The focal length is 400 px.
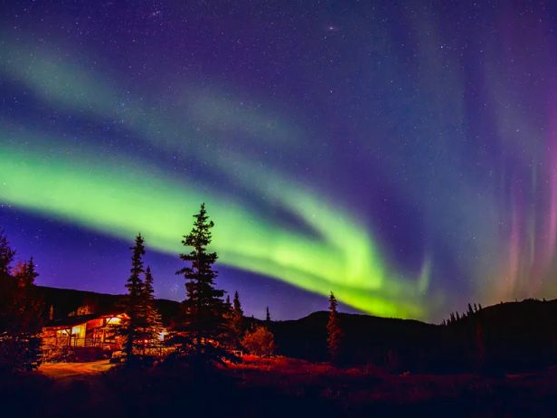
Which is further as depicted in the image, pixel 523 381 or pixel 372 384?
pixel 523 381

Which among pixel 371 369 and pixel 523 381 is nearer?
pixel 523 381

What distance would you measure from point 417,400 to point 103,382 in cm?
1965

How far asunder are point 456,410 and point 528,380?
70.9ft

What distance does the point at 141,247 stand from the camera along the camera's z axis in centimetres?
3125

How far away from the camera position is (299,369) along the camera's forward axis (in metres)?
41.0

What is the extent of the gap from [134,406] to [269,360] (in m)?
32.7

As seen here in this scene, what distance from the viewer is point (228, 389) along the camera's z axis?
23.8 m

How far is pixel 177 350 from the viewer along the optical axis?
79.6ft

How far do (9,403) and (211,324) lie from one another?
10.6m

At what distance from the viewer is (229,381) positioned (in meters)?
24.7

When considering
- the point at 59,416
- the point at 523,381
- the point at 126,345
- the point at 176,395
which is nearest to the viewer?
the point at 59,416

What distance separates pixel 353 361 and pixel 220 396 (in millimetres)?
54615

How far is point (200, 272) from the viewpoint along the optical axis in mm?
25657

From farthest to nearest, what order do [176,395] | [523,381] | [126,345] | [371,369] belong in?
1. [371,369]
2. [523,381]
3. [126,345]
4. [176,395]

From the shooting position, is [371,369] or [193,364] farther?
[371,369]

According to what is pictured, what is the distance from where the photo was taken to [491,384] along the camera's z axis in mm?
33880

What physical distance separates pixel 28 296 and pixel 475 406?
2966cm

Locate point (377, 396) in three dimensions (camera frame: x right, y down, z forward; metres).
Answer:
(6.33, 12.06, 25.89)

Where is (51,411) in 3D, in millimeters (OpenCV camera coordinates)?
(-10082, 9011, 17795)

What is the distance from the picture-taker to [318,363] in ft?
185

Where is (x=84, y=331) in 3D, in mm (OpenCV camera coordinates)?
(-24571, 15570, 50698)

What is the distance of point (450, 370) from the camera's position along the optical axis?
206 feet
